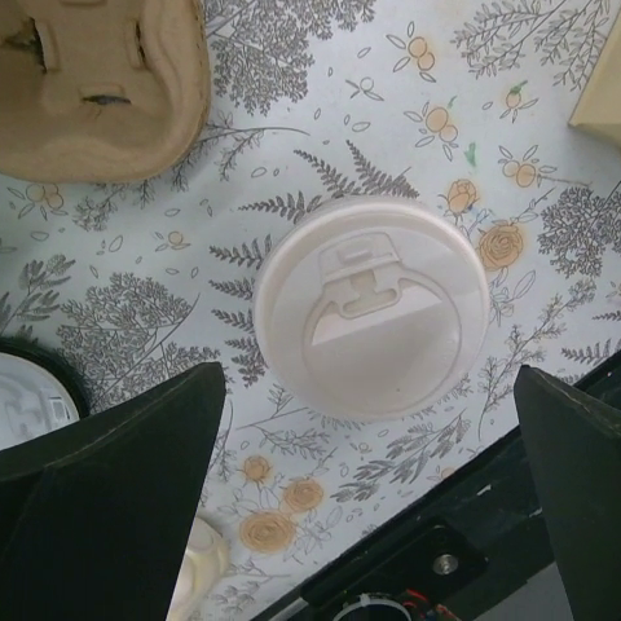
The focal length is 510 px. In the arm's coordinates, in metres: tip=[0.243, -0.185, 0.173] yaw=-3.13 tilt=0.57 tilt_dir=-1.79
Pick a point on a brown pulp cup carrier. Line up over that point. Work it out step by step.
Brown pulp cup carrier: pixel (92, 89)
Going straight down, the gripper lands at: (356, 333)
Error right in the picture ≈ -0.109 m
Error up in the picture ≈ 0.087 m
Picture right, in the arm's axes = (cos(yaw), sin(yaw)) = (cos(-3.13), sin(-3.13)) = (-1.000, -0.012)
Picture up, in the arm's axes = (-sin(yaw), cos(yaw)) = (0.012, -1.000)
Move = error right × picture right + error up × picture up = -0.109 × (-1.000, -0.012) + 0.087 × (0.012, -1.000) = (0.110, -0.086) m
Goal = tip + move = (0.243, -0.185) + (0.110, -0.086) = (0.353, -0.271) m
Length of the move = √(0.110² + (-0.086)²) = 0.140 m
Lined up already (within 0.02 m)? 0.140 ≥ 0.02, so no
